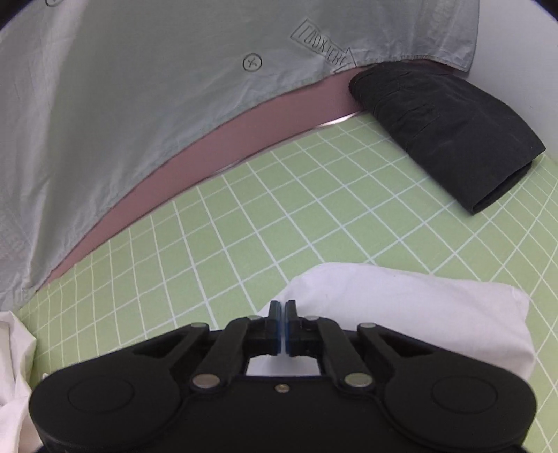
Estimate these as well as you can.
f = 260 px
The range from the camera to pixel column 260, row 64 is 28.8cm.
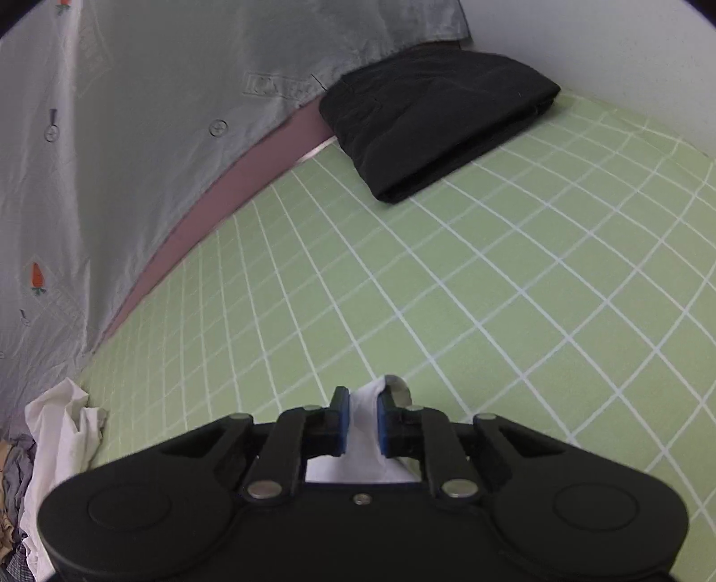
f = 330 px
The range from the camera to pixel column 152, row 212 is 44.8cm.
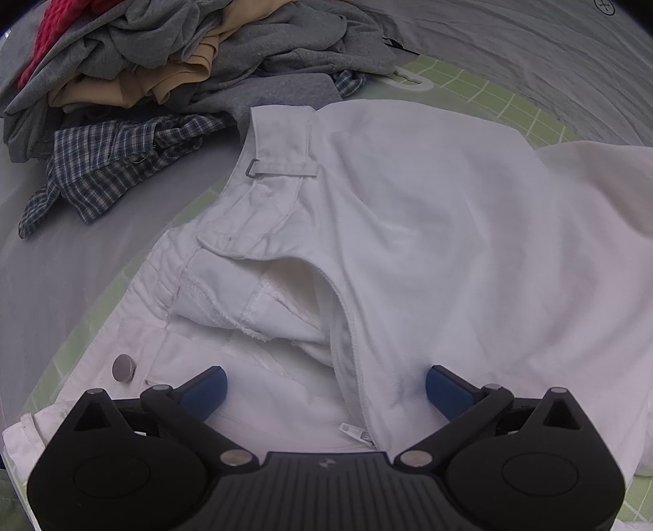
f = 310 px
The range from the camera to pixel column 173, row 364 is 15.7cm.
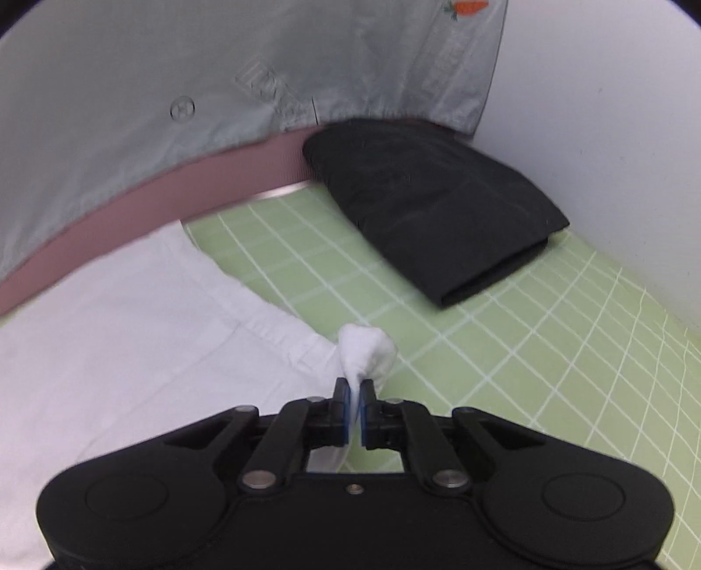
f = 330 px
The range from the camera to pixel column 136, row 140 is 24.7cm.
